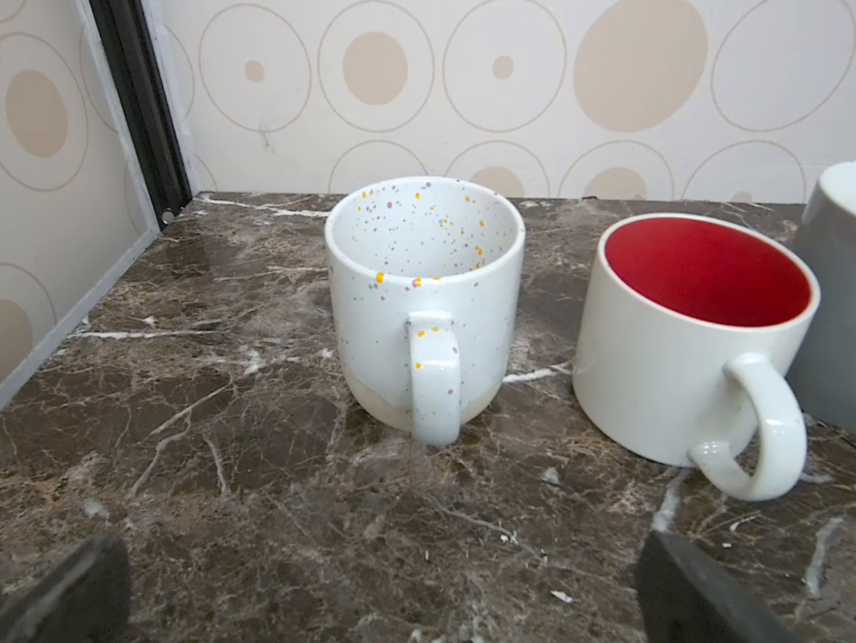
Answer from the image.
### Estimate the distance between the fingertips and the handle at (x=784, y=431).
0.162 m.

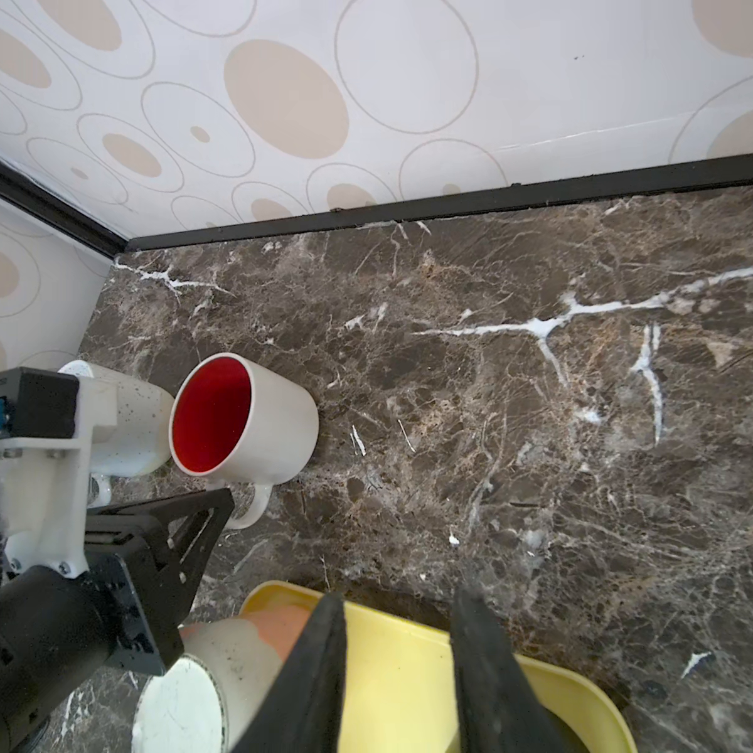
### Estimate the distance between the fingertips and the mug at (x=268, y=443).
0.225 m.

